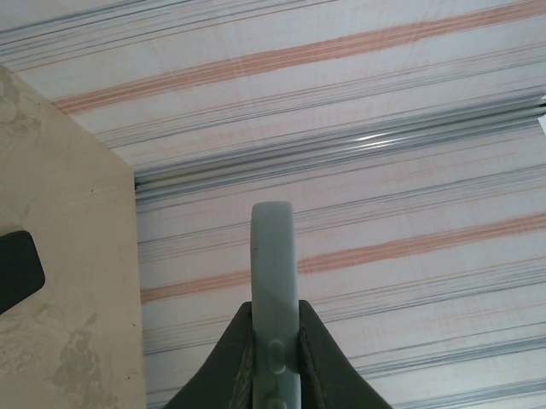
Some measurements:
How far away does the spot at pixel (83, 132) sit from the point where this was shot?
about 56.4 cm

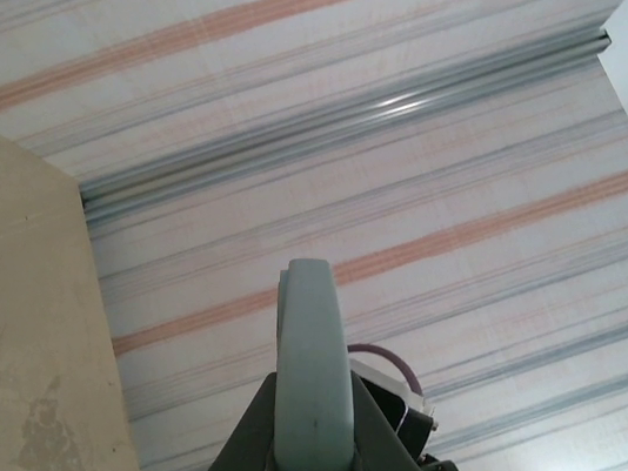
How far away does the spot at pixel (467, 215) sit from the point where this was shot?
about 78.1 cm

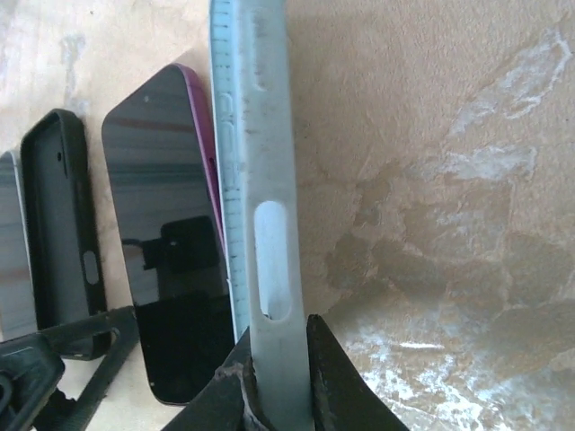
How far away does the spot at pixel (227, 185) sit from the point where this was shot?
about 13.2 cm

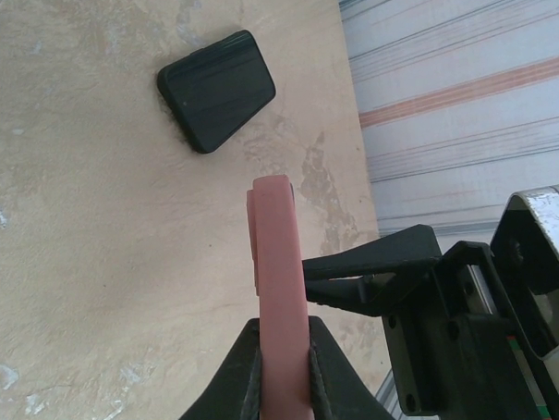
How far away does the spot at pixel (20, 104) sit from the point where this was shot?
about 19.5 cm

